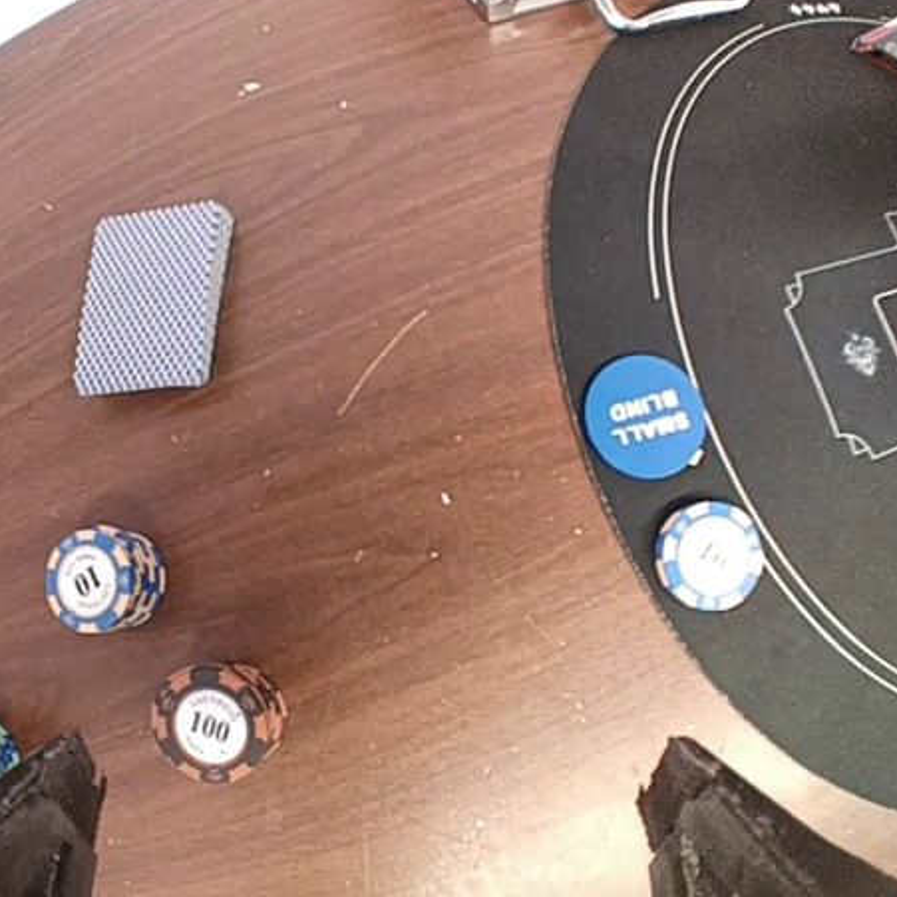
horizontal and vertical gripper correction for the grey-blue-backed card deck	3.7 inches left and 1.1 inches up.
sideways offset of the blue-white chip from fingertips	4.8 inches right.
the grey-blue-backed card deck offset from the gripper tips along pointing direction	8.4 inches.
